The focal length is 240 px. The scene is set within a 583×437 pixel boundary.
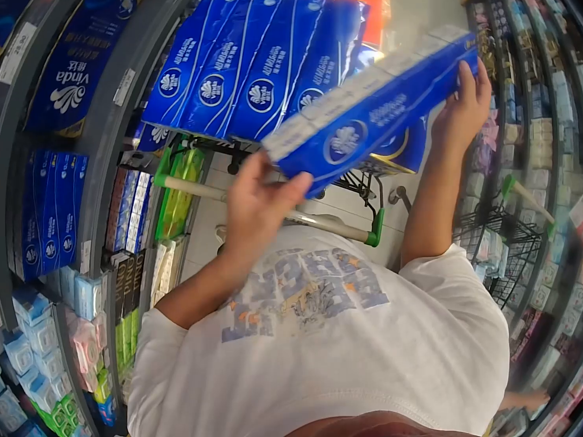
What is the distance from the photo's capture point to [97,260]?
0.515 m

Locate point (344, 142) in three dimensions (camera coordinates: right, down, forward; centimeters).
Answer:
(5.3, -7.6, 23.0)

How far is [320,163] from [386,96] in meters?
0.099

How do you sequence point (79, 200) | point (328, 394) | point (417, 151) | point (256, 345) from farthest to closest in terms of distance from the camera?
point (79, 200) > point (417, 151) > point (256, 345) > point (328, 394)

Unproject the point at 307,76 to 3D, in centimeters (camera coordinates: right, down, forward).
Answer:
(2.7, -20.9, 31.4)

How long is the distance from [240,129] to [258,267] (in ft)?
0.664

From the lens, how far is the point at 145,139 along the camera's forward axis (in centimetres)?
65.4

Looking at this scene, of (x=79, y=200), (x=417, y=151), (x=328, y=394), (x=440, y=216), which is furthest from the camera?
(x=79, y=200)

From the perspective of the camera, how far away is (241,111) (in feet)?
1.053

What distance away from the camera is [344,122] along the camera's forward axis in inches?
8.46

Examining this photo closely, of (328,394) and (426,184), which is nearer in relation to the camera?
(328,394)

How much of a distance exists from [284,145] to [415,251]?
0.262 meters

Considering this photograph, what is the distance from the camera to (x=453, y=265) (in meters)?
0.276

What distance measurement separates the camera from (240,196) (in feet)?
0.792

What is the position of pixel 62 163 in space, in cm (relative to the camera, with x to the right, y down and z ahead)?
(-52.5, -13.4, 36.0)

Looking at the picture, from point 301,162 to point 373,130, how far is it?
0.288ft

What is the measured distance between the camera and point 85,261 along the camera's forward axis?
1.569 feet

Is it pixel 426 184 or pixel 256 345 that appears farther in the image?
pixel 426 184

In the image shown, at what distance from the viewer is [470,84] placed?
7.64 inches

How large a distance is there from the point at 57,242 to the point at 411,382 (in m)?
0.737

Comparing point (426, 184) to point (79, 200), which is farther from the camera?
point (79, 200)

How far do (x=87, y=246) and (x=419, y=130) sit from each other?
2.664 feet

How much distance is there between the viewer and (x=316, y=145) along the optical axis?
0.222 meters
